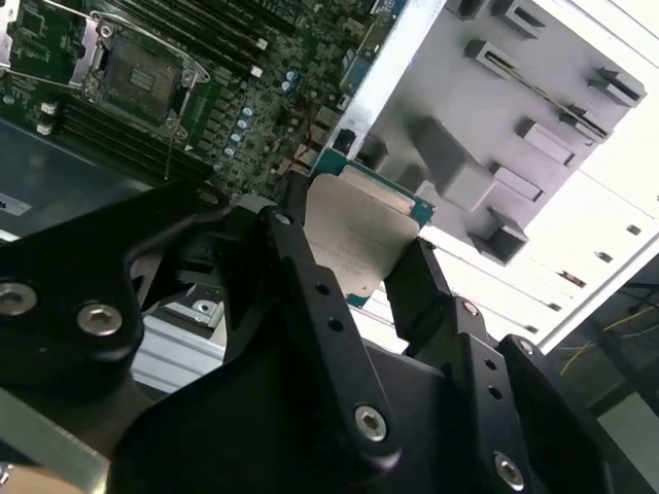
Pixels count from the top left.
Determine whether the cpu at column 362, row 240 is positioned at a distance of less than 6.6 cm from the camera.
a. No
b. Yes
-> a. No
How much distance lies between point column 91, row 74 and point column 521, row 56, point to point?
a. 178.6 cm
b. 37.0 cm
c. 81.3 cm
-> b. 37.0 cm
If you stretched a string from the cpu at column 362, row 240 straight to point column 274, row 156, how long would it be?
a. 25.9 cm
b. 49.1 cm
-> a. 25.9 cm
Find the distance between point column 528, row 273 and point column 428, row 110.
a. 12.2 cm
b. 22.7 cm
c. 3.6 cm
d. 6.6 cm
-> b. 22.7 cm
